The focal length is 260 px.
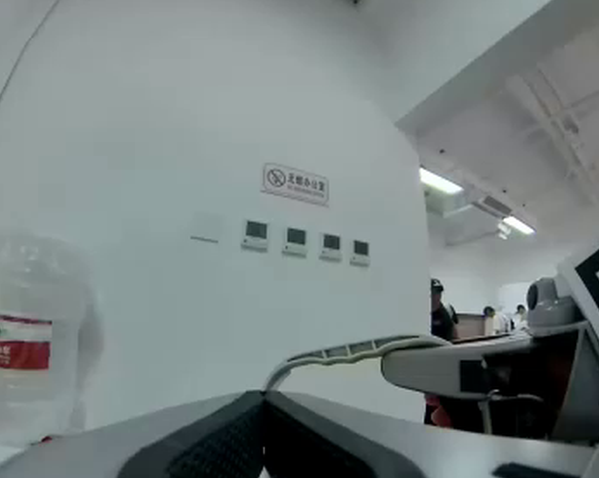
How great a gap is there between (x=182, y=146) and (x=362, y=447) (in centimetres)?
88.8

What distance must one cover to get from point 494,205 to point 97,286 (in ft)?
15.239

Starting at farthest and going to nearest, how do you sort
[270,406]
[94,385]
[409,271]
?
1. [409,271]
2. [94,385]
3. [270,406]

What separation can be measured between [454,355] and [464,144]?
3995 millimetres

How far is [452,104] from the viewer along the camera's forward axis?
3.702 ft

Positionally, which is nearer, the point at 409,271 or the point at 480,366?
the point at 480,366

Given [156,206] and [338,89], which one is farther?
[338,89]

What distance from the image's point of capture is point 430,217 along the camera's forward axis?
4073 mm

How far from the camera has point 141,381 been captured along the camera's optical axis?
0.548 m

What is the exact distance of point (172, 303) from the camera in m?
0.642

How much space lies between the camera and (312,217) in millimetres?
908

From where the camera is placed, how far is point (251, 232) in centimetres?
79.7

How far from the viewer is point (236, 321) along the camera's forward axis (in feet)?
2.322

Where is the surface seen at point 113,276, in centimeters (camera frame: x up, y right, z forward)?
(-9.4, -49.7, 58.9)

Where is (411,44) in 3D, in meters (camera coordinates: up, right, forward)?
(1.077, 0.642, 1.267)

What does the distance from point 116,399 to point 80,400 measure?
103mm

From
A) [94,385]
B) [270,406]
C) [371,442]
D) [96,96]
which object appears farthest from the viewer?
[96,96]

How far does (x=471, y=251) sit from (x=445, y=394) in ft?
17.840

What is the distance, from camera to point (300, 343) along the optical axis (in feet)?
2.539

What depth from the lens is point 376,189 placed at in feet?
3.558

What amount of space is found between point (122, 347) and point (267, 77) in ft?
3.662

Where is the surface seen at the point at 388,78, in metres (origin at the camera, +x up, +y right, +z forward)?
(0.919, 0.528, 1.396)

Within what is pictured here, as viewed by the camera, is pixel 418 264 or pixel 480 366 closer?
pixel 480 366
